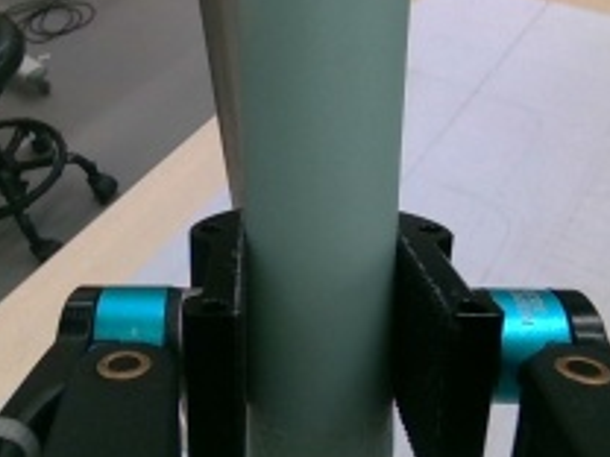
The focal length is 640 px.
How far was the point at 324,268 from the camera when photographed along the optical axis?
0.260ft

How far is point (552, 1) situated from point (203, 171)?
18.52 inches

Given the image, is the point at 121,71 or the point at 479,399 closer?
the point at 479,399

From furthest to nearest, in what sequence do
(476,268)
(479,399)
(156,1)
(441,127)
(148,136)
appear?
(156,1) → (148,136) → (441,127) → (476,268) → (479,399)

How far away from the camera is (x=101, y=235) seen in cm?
53.4

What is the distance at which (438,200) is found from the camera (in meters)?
0.544

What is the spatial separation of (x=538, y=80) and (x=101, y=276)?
458mm

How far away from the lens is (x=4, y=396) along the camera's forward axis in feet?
1.408

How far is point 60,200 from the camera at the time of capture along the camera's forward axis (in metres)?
1.481

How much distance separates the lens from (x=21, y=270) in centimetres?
134.4

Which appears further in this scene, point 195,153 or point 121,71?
point 121,71

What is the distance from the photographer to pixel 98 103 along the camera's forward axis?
1718mm

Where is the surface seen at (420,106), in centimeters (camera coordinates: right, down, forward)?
(11.0, -11.8, 62.8)

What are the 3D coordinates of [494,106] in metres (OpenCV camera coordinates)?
(0.178, -0.116, 0.623)

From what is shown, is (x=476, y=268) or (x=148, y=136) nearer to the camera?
(x=476, y=268)

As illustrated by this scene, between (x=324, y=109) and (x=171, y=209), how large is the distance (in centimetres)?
48.6

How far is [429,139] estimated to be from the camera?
59.5cm

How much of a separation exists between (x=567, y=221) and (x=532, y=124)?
12.0 centimetres

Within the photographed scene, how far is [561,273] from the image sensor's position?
19.26 inches

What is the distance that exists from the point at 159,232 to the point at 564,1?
0.552 m

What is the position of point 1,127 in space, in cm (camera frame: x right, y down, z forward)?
(-72.6, -24.2, 146.6)

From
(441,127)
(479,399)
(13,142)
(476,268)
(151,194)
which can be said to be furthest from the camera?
(13,142)

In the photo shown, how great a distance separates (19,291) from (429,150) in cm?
37.4
